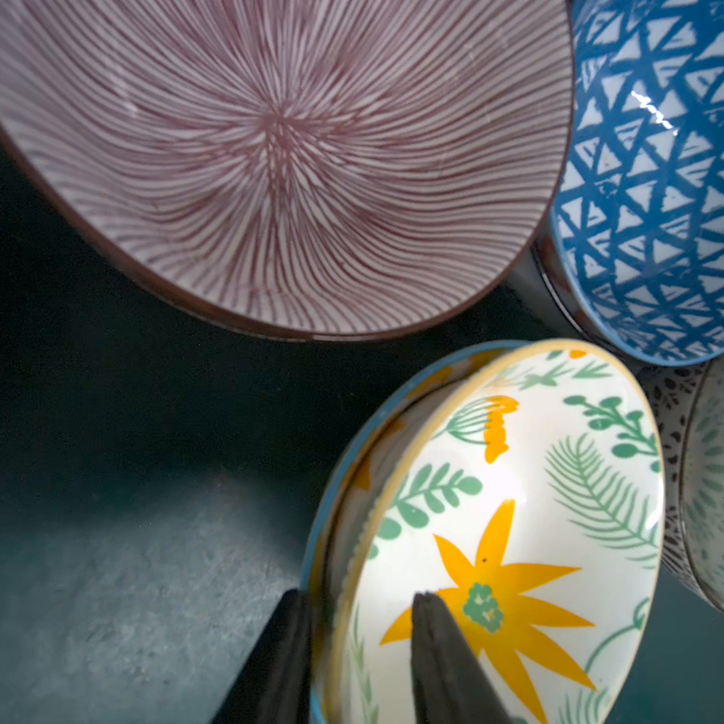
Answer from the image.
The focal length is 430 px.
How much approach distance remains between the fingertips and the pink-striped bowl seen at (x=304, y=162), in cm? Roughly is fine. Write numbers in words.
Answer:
seven centimetres
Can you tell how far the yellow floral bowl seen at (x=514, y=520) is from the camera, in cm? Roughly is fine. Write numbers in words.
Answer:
fifteen centimetres
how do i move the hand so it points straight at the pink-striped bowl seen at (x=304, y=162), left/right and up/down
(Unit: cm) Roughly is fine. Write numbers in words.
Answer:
left: two centimetres and up: eight centimetres
